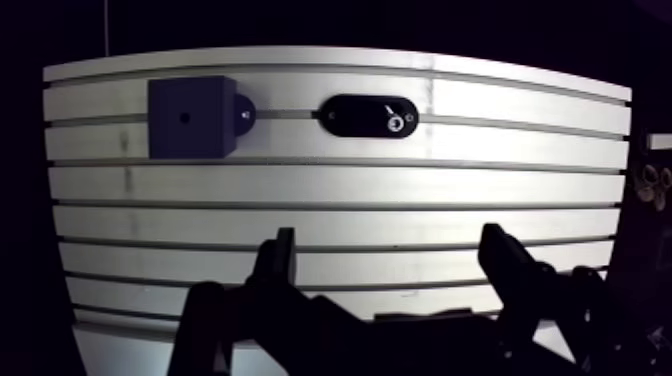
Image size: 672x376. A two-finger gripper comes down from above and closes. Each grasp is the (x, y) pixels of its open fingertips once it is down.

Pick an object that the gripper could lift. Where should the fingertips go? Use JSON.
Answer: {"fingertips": [[204, 71], [204, 162]]}

